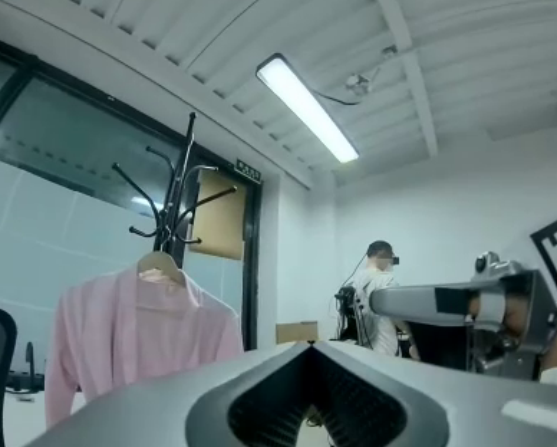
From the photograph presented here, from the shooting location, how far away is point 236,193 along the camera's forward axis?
2.333m

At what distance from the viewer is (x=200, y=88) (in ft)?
5.634

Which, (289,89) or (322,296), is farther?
(322,296)

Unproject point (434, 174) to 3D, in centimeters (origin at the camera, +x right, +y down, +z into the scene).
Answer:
(170.5, -58.2, 201.5)

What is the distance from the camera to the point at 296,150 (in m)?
2.505

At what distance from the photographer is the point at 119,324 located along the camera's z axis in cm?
41.3

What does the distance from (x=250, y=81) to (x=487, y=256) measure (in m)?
2.042

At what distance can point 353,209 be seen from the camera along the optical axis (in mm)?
2567

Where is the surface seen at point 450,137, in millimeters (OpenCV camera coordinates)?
(1930, -1053, 1959)

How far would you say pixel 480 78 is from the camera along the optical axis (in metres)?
1.227

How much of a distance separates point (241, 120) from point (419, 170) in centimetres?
200.6

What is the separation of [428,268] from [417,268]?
0.386ft

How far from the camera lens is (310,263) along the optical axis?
248.9 centimetres

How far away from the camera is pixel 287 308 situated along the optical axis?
6.688ft

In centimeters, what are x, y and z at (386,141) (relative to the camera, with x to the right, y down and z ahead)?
(120.3, -96.2, 220.9)

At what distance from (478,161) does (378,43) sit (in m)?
1.623

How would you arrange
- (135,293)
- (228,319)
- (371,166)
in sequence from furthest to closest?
(371,166) > (228,319) > (135,293)

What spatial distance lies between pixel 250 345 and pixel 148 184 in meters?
1.705

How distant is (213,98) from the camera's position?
1.811 metres

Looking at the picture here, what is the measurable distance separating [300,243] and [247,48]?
1.934 m

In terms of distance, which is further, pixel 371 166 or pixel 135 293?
pixel 371 166

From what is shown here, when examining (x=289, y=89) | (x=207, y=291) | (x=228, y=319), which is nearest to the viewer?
(x=228, y=319)

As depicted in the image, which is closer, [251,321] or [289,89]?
[289,89]
